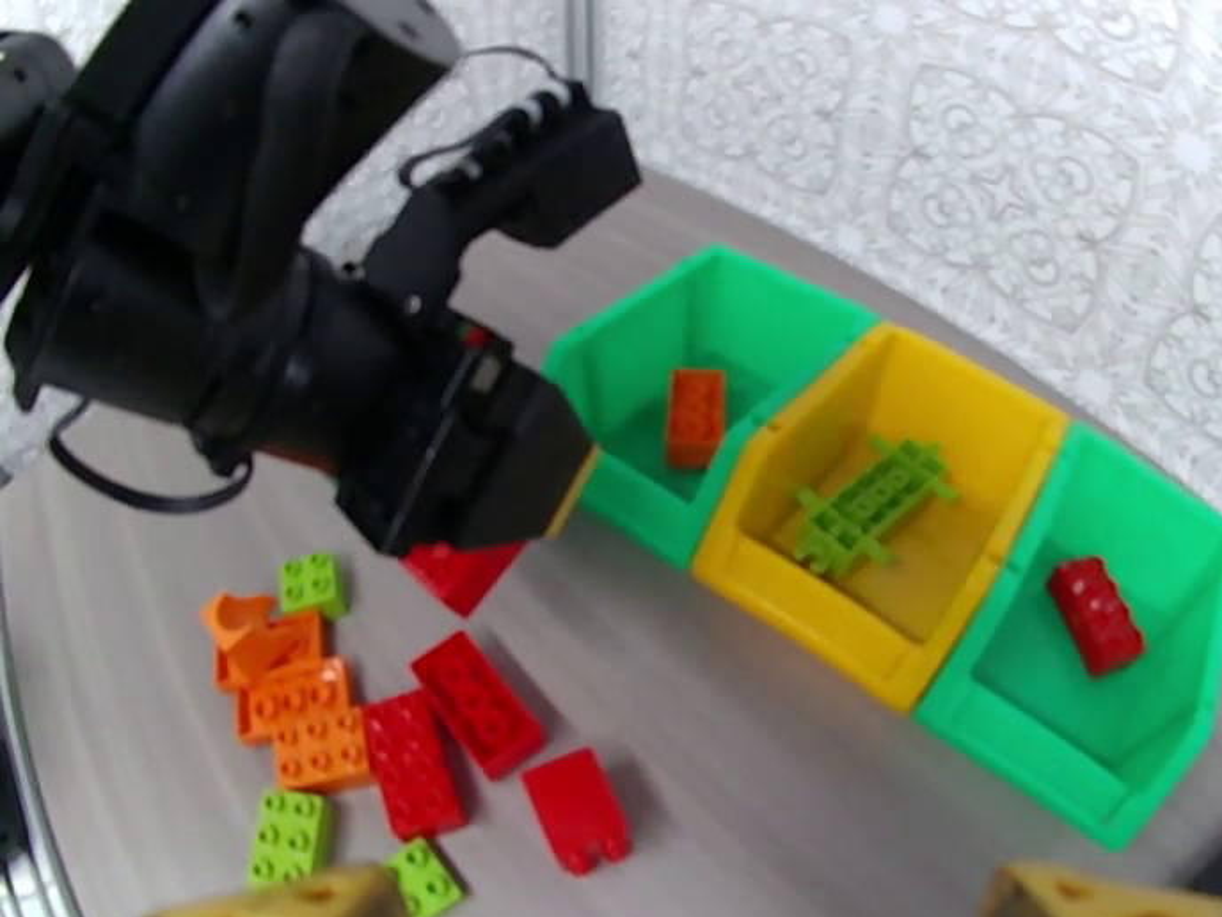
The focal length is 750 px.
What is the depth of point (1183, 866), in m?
0.287
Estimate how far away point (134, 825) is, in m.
0.265
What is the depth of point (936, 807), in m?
0.311
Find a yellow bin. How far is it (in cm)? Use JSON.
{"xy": [915, 594], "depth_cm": 37.8}
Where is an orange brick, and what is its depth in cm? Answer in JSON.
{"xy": [698, 391], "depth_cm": 43.0}
